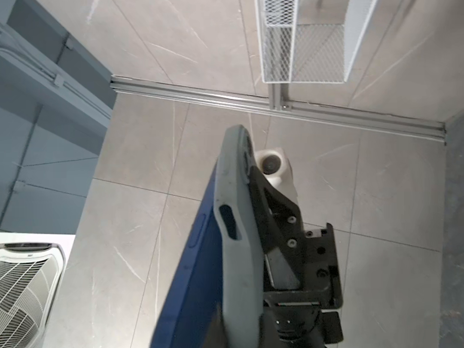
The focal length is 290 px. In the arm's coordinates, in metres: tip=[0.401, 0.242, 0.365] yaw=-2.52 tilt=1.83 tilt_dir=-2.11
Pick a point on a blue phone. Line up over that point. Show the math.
Blue phone: pixel (190, 305)
Where the gripper would land: (237, 326)
Offset right in the image ≈ 0.002 m
Offset up in the image ≈ 0.003 m
Image right, in the arm's axes = (cos(yaw), sin(yaw)) = (cos(-2.52), sin(-2.52)) = (-0.813, -0.582)
Image up, in the arm's axes = (-sin(yaw), cos(yaw)) = (0.582, -0.813)
Move = offset right * image right + offset up * image up = 0.002 * (-0.813, -0.582) + 0.003 * (0.582, -0.813) = (0.000, -0.004) m
Target = tip + move = (0.401, 0.242) + (0.000, -0.004) = (0.401, 0.238) m
Length of the move = sqrt(0.000^2 + (-0.004)^2) = 0.004 m
Lined up to begin with (within 0.02 m)? 0.004 < 0.02, so yes
